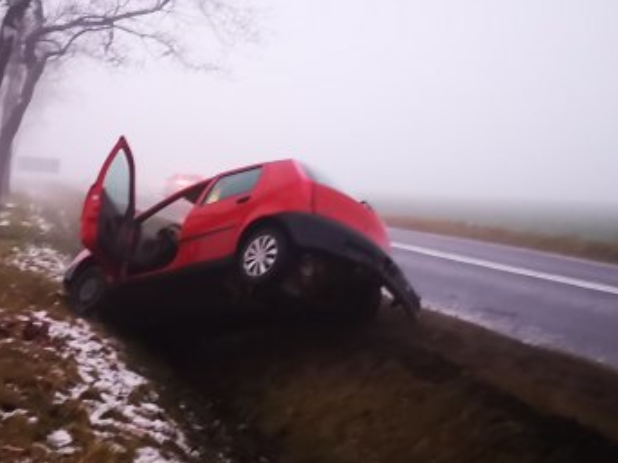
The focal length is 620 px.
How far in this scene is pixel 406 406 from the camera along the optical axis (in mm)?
5319

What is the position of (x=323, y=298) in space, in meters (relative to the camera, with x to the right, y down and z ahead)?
(0.13, 0.69, 6.52)

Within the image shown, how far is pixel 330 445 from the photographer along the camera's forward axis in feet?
16.6

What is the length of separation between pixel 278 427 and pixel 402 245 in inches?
421

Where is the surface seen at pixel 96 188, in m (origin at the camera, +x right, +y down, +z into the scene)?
(-2.30, -0.46, 6.41)

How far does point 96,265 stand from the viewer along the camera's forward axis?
23.9 ft

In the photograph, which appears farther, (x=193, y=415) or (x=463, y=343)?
(x=463, y=343)

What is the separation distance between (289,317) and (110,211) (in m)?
2.31

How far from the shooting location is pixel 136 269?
22.6ft

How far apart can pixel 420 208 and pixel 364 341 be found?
2739 inches

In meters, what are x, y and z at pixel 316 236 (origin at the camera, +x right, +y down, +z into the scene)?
(0.05, 0.05, 5.95)

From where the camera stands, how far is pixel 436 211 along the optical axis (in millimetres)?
65772

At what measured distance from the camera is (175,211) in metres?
18.2

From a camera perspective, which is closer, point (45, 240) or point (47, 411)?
point (47, 411)

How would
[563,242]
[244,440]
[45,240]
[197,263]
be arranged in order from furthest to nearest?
[563,242]
[45,240]
[197,263]
[244,440]

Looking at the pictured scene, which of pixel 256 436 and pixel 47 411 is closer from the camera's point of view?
pixel 47 411

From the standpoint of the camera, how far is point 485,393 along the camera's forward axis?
534 cm

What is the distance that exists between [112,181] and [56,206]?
23.0m

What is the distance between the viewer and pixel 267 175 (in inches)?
253

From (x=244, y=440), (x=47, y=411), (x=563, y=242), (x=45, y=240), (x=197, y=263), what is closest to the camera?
(x=47, y=411)

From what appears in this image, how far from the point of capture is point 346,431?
518 cm

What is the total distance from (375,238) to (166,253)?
2271 millimetres

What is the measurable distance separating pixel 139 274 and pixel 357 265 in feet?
8.10
